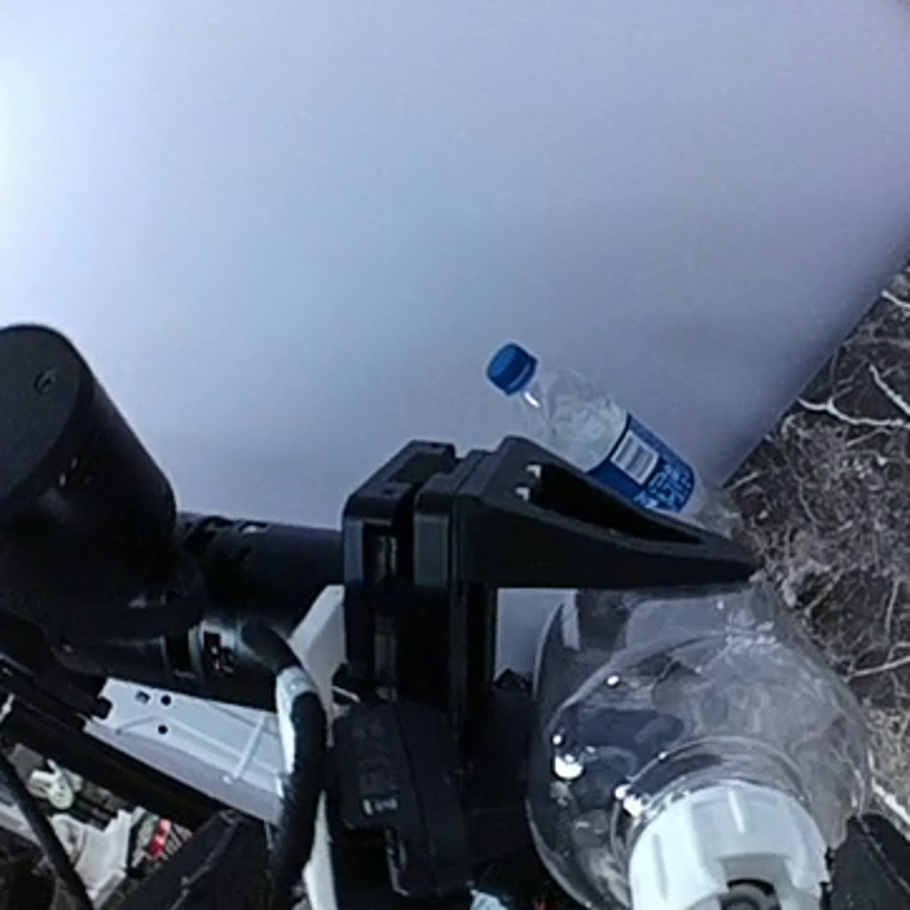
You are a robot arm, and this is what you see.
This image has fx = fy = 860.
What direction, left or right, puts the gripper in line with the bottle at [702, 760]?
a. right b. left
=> a
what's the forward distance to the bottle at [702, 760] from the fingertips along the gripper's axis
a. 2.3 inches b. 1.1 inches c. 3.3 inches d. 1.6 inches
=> d
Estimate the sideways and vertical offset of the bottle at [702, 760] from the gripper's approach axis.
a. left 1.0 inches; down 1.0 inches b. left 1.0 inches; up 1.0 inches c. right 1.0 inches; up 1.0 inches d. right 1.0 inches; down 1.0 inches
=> d
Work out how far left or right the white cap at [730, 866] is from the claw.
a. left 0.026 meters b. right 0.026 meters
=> b
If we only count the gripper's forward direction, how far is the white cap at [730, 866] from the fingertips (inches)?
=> 0.4 inches.
